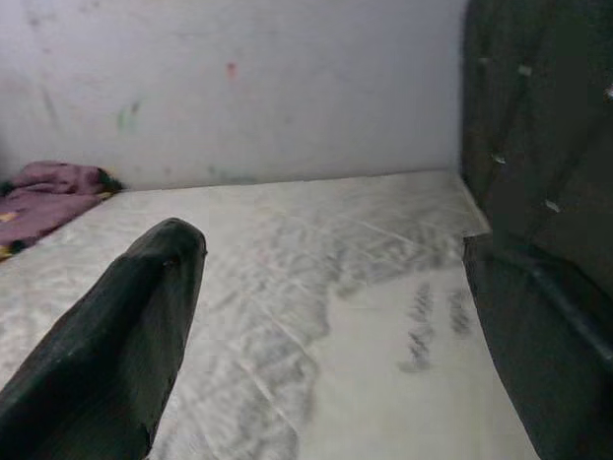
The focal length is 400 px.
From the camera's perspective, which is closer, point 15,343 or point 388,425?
point 388,425

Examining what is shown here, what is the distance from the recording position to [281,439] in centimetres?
48.9

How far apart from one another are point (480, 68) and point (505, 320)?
942 mm

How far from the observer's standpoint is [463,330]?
15.36 inches

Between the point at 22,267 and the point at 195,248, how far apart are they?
1.174 meters

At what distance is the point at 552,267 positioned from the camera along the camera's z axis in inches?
2.91

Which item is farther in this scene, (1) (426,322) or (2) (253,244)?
(2) (253,244)

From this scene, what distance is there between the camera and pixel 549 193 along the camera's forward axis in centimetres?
55.9

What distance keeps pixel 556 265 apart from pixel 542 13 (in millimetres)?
632

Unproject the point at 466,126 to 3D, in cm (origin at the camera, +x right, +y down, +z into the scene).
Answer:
(42.7, -27.5, 107.0)

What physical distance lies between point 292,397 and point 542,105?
53.4 centimetres

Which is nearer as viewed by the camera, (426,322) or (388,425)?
(388,425)

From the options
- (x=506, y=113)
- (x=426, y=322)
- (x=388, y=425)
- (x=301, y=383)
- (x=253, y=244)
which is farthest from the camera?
(x=253, y=244)

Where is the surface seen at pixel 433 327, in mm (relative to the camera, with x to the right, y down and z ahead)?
(127, 98, 403)

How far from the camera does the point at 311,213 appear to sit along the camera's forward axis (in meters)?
1.081

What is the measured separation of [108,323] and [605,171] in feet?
1.626

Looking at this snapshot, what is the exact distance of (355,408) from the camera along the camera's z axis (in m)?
0.334

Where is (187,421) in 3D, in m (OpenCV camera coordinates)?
(-0.155, 0.250, 0.527)

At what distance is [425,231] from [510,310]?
2.803 feet

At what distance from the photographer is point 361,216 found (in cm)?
102.5

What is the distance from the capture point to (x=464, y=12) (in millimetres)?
1016

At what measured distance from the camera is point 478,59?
0.892 metres

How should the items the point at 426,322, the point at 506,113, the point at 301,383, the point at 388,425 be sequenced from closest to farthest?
the point at 388,425
the point at 426,322
the point at 301,383
the point at 506,113
